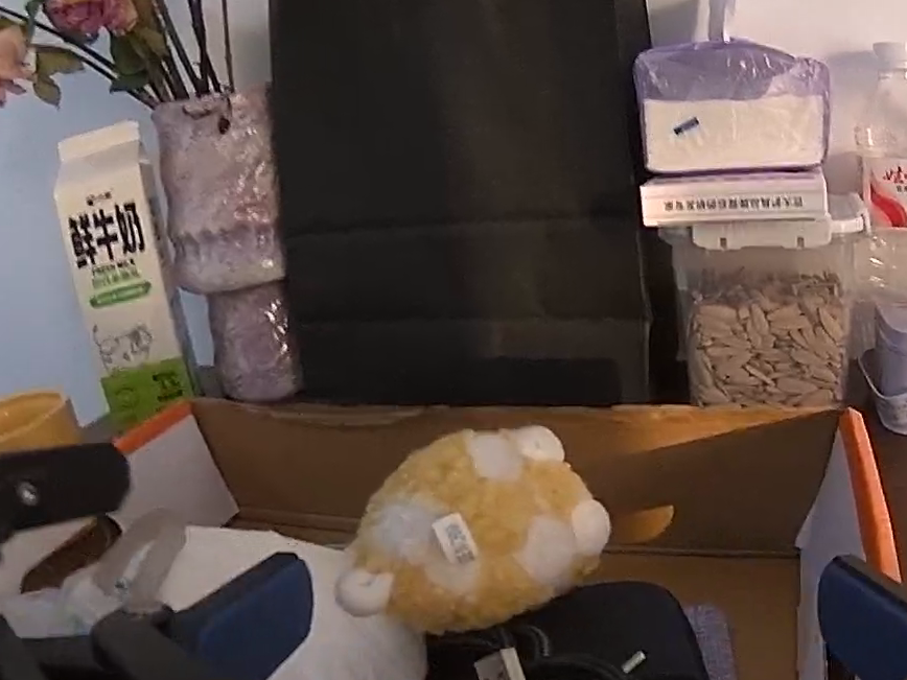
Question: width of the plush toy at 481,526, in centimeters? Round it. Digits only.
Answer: 5

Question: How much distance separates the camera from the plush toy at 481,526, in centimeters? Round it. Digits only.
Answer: 20

